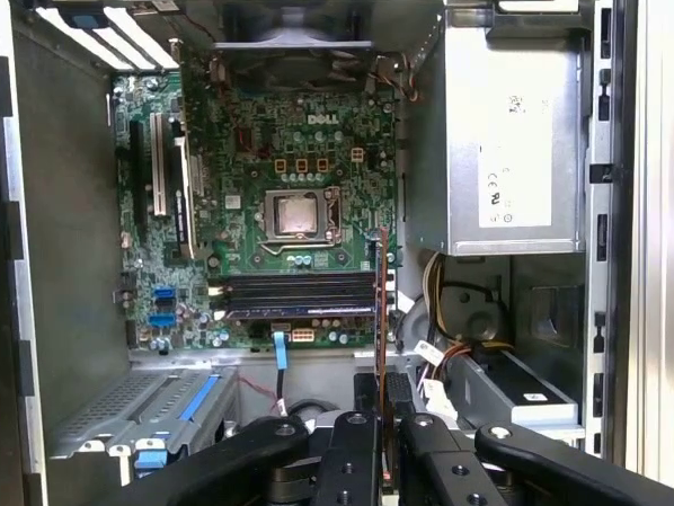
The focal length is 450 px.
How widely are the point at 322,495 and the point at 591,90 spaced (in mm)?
252

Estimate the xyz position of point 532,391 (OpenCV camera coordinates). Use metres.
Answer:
(0.127, 0.090, 0.286)

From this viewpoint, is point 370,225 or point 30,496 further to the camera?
point 370,225

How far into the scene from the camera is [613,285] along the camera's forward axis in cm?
24.9

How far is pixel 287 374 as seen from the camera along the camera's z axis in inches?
16.73

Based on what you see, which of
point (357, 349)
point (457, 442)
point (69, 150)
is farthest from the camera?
point (357, 349)

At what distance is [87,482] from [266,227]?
0.22 m

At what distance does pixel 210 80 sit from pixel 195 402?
0.857ft

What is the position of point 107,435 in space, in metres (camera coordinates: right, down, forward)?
(-0.144, 0.115, 0.279)

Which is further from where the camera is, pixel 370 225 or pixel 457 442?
pixel 370 225

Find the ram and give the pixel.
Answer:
(381, 284)

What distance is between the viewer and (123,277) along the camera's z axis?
15.37 inches

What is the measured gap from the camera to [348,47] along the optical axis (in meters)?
0.25

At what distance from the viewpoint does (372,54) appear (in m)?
0.26

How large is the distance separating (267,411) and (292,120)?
27.2 cm

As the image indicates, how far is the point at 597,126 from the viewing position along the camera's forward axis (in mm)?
243

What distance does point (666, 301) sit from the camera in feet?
1.38

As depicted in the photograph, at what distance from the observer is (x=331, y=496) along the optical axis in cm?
8.0
